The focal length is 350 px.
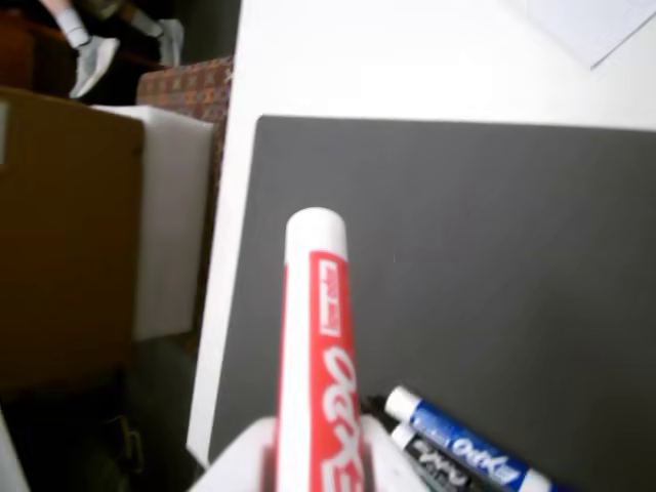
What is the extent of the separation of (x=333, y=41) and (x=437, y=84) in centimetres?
10.2

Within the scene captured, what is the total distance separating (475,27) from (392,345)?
206mm

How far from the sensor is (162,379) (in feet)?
7.33

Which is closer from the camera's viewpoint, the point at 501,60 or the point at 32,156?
the point at 501,60

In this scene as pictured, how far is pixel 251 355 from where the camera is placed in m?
0.36

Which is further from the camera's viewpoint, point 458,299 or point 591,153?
point 458,299

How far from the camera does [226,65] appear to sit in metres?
0.95

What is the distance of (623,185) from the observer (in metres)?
0.16

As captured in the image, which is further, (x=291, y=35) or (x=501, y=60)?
(x=291, y=35)

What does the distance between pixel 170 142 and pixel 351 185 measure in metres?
0.72

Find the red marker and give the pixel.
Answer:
(320,350)

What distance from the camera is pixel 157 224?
83.0 cm

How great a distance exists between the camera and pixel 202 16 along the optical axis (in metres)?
2.10

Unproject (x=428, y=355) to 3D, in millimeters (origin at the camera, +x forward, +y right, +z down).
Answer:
(233, 67, 68)

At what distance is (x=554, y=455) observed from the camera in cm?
18.7

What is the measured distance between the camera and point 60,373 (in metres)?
0.67

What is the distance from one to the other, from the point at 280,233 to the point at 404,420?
0.607ft

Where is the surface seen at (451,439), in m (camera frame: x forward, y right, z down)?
(0.210, 0.074, 0.111)
